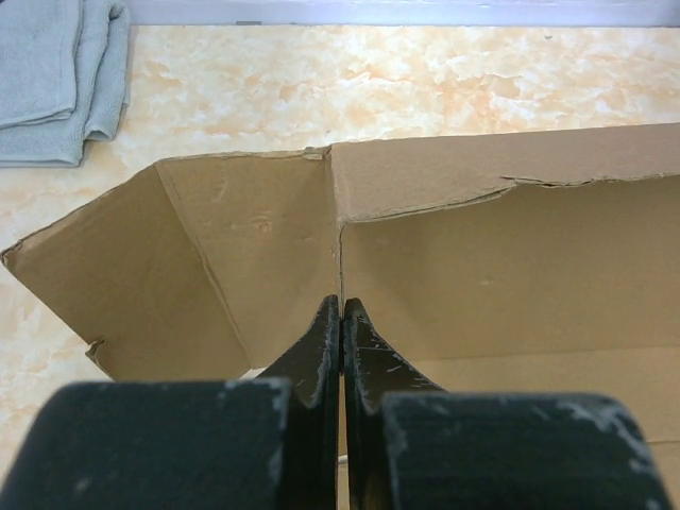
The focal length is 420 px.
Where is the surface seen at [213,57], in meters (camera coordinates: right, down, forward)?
(-0.130, -0.195, 0.406)

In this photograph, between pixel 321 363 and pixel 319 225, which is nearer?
pixel 321 363

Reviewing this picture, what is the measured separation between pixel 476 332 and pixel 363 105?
0.763 feet

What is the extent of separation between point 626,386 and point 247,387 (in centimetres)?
28.5

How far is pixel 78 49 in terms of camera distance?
37.0cm

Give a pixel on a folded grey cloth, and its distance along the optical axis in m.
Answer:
(53, 74), 0.356 m

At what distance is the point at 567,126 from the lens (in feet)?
1.192

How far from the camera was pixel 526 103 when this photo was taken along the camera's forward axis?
0.373m

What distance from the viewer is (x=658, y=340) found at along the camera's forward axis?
0.258 metres

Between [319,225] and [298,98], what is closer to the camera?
[319,225]

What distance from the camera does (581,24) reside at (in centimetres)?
41.5

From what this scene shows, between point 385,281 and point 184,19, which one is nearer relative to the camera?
point 385,281

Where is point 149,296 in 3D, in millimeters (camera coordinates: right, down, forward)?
(-86, 18, 181)

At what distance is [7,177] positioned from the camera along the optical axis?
357 millimetres

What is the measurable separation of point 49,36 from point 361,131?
0.297m

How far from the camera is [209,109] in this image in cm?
38.0

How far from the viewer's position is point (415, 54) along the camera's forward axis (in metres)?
0.401

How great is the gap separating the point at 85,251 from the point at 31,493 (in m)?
0.146
